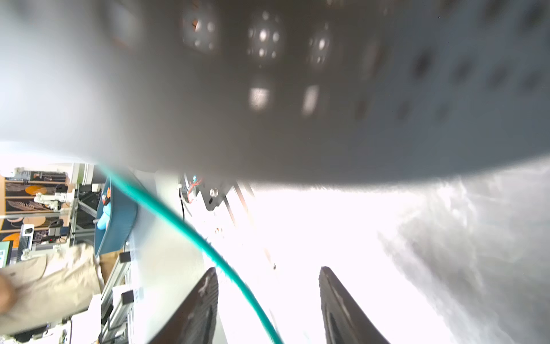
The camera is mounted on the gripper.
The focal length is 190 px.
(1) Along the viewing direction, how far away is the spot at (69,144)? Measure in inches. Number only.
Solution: 2.2
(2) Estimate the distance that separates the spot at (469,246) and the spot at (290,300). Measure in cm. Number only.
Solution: 14.7
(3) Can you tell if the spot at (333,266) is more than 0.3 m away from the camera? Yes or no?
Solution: No
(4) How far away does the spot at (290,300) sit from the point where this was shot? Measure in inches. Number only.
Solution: 7.5
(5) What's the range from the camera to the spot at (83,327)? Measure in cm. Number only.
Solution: 61.4
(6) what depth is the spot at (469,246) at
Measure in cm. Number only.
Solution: 11.2
